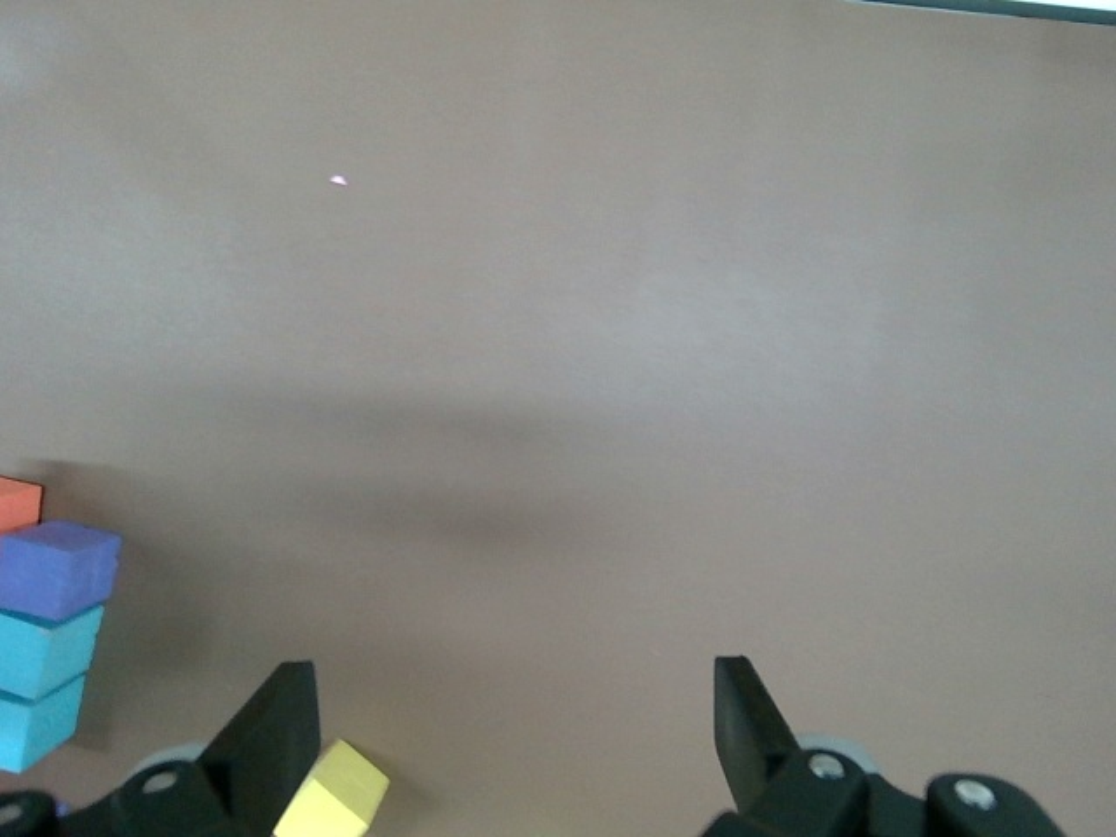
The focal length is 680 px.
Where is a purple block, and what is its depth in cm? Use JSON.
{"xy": [56, 565], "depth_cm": 53.4}
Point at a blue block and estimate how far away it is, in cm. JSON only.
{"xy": [44, 654], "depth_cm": 53.7}
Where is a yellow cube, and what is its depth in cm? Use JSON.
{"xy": [339, 797], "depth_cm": 53.8}
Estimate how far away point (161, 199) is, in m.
0.564
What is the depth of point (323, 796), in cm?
53.4
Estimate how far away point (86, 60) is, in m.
0.558
